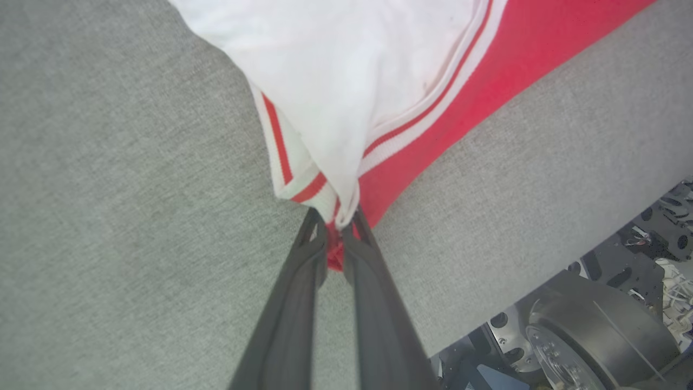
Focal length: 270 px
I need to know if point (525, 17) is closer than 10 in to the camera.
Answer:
yes
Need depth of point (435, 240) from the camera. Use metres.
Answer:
0.149 m
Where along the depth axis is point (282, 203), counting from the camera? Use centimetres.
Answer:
13.3 cm
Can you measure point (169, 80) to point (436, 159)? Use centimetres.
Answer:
13.5 cm
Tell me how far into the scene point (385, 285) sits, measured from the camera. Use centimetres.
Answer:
6.8 cm
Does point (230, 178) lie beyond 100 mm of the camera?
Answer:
yes
